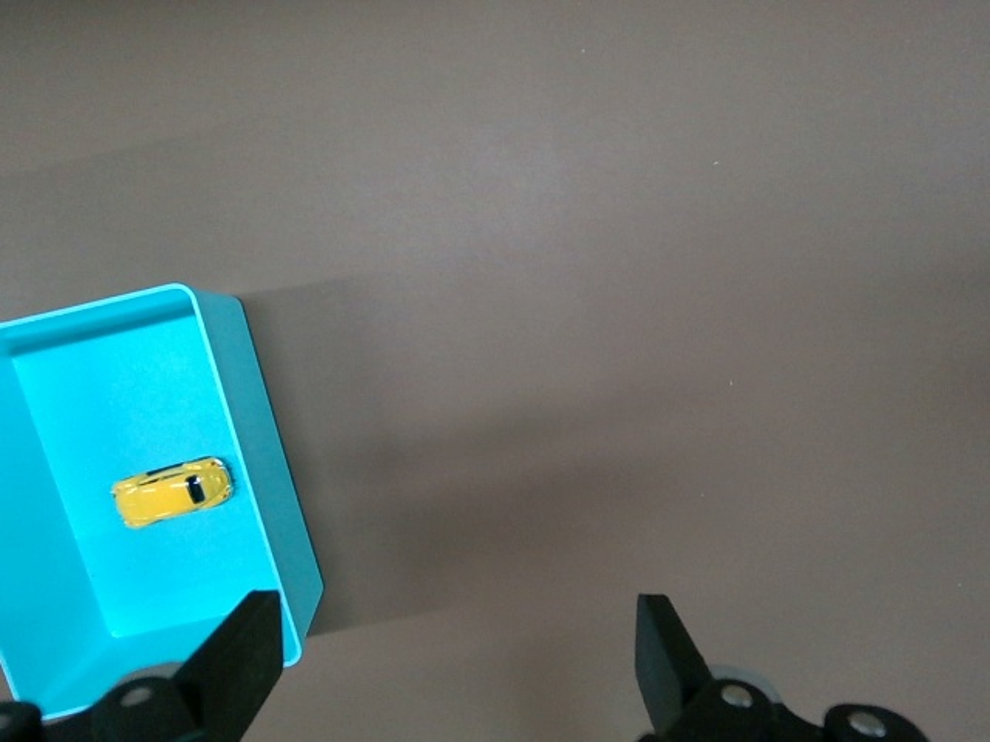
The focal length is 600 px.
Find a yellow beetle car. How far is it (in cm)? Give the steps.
Location: (174, 490)
Edge pixels: (118, 506), (228, 476)
Span in pixels = √((228 − 118)² + (506 − 476)²) = 114 px
Actual span ≈ 10.1 cm
Distance from the camera = focal length × actual span ÷ span in pixels = 600 × 10.1 ÷ 114 = 53.2 cm
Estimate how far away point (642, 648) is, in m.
0.144
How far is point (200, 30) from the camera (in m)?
0.506
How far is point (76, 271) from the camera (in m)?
0.537
